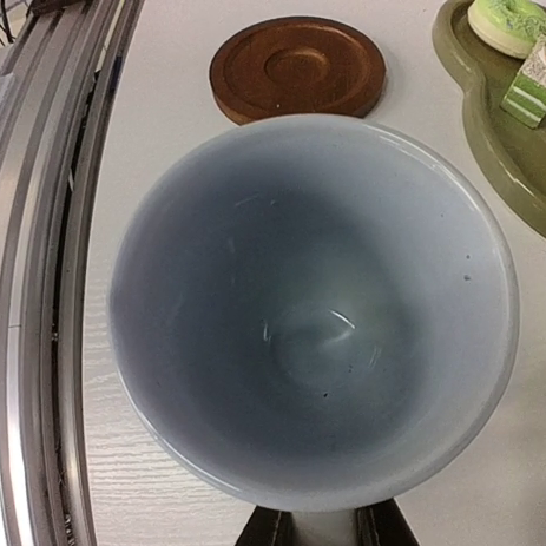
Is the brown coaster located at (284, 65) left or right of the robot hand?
left

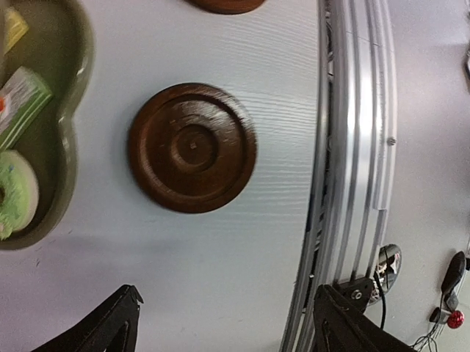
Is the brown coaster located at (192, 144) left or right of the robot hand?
left

